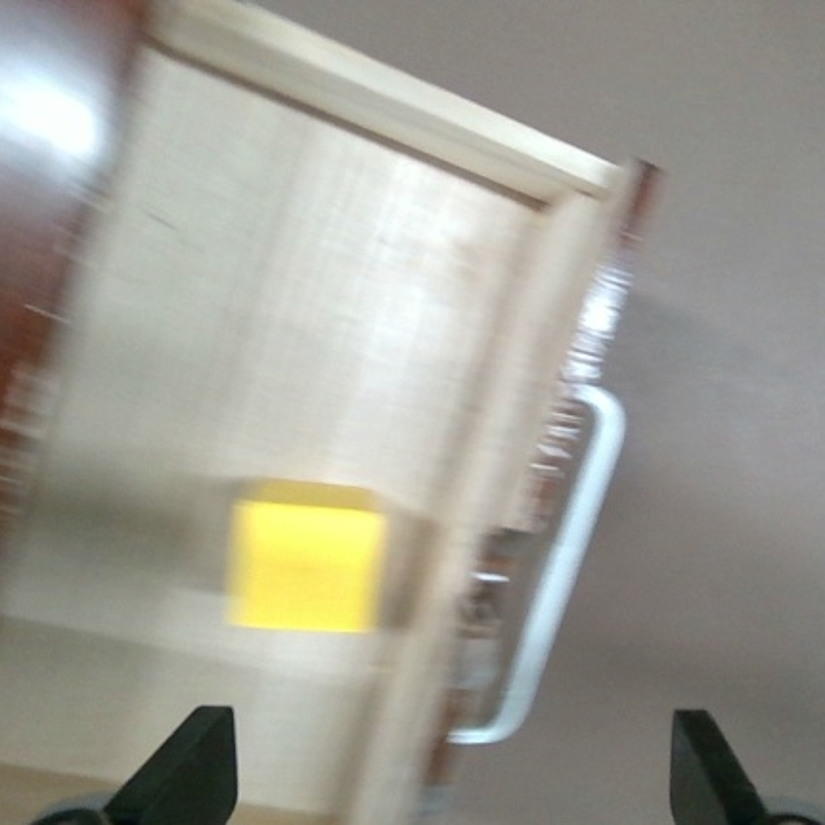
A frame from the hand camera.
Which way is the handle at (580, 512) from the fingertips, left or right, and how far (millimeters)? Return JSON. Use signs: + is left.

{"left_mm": -47}

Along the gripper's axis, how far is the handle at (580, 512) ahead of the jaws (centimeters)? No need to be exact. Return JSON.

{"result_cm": 17}

